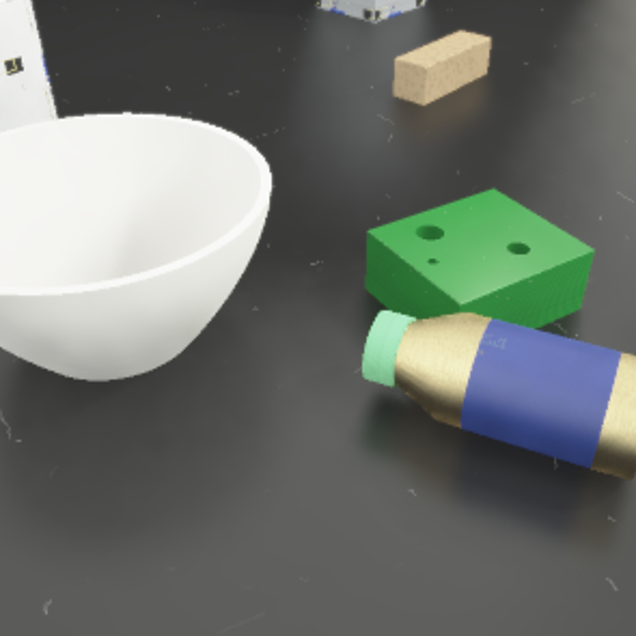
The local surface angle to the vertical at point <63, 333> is 22°.
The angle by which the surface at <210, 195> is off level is 64°.
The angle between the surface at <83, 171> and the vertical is 24°.
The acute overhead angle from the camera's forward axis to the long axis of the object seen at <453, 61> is 42°.
